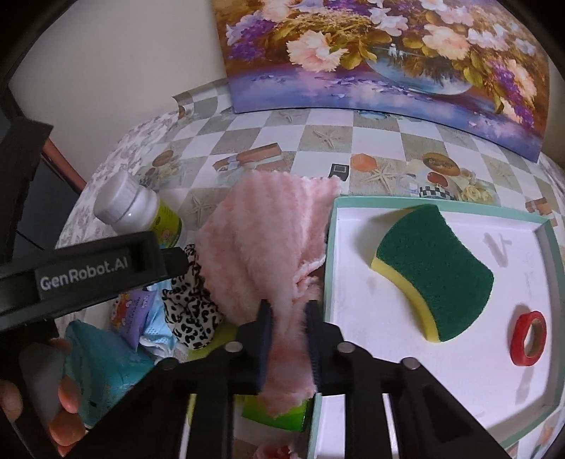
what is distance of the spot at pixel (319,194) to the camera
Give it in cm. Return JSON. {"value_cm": 19.1}
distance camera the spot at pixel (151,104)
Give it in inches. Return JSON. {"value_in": 17.0}
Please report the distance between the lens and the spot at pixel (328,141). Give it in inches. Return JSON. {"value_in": 9.6}
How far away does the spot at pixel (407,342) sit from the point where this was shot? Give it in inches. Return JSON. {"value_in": 5.3}
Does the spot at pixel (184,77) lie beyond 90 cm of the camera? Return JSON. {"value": false}
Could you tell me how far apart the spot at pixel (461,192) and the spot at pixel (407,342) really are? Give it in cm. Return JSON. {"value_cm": 17.5}
